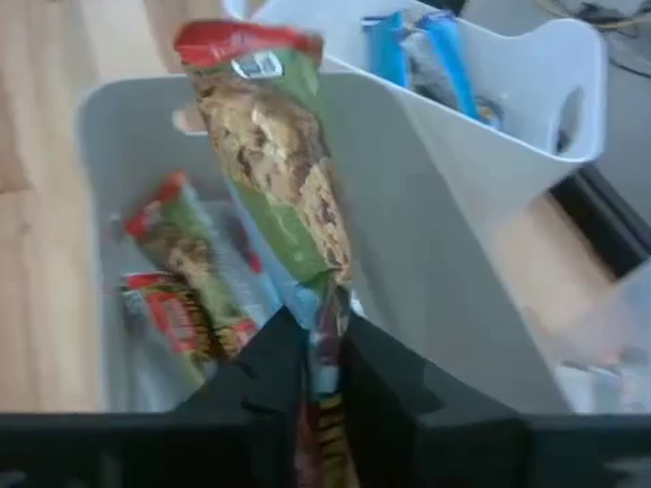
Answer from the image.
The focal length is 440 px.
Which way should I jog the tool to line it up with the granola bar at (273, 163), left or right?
Left!
